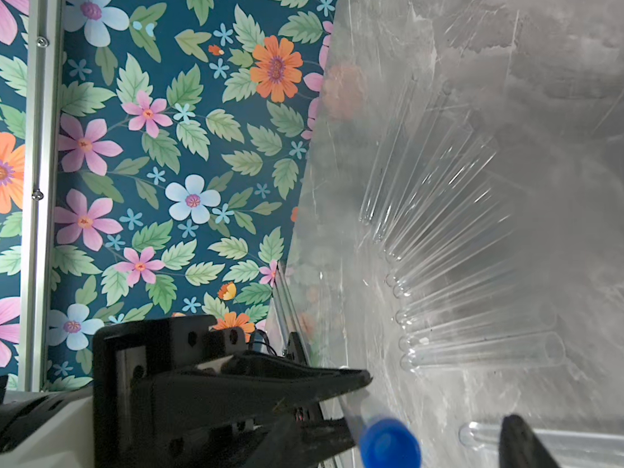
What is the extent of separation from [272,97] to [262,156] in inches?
4.09

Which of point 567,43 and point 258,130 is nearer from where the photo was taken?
point 567,43

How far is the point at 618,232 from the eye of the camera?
144 millimetres

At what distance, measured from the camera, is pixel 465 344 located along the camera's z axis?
0.772ft

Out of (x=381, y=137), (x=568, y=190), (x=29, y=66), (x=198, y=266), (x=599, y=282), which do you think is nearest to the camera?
(x=599, y=282)

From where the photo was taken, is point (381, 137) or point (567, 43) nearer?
point (567, 43)

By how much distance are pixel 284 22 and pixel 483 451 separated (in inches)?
26.09

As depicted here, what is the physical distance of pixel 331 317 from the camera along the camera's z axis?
1.574ft

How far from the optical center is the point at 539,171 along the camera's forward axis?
0.189 m

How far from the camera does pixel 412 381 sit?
0.956ft

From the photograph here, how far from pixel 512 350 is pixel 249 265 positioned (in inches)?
25.92

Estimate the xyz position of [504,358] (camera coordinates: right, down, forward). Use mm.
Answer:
(112, 67, 202)

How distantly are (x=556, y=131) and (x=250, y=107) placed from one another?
0.596m

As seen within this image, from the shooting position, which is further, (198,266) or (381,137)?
(198,266)

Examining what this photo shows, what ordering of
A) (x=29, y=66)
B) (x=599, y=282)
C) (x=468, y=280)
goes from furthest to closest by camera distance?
1. (x=29, y=66)
2. (x=468, y=280)
3. (x=599, y=282)

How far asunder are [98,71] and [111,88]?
0.088ft

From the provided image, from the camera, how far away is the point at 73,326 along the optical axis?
81.3cm

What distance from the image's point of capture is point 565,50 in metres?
0.180

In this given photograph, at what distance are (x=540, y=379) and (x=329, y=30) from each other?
65.0 centimetres

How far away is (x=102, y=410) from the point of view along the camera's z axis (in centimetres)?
17.1

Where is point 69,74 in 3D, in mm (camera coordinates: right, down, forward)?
(-362, -232, 663)

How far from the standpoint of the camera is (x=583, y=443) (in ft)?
0.501

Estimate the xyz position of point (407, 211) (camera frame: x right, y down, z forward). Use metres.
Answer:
(0.087, -0.019, 0.324)
